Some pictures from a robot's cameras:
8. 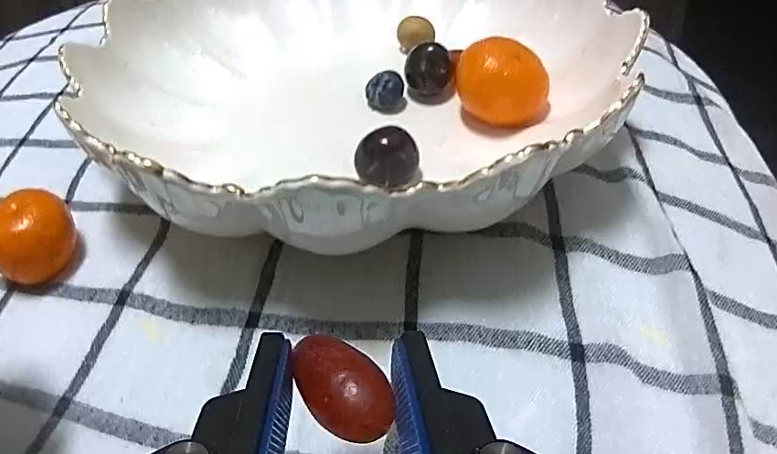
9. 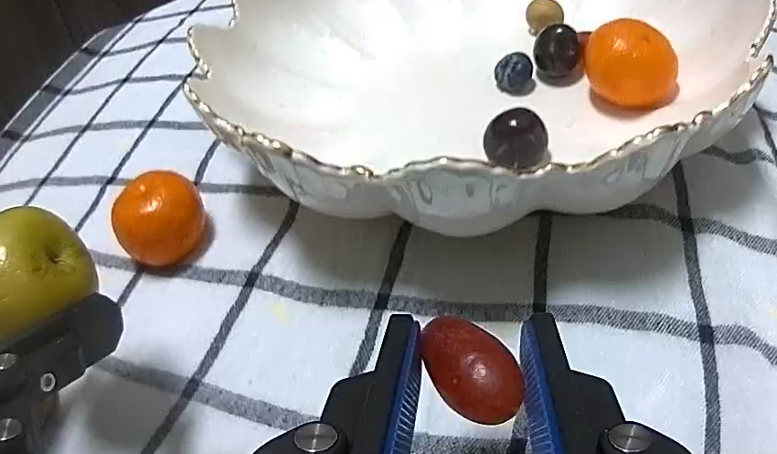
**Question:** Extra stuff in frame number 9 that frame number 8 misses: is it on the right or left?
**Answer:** Left

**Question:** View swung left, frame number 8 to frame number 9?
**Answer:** Yes

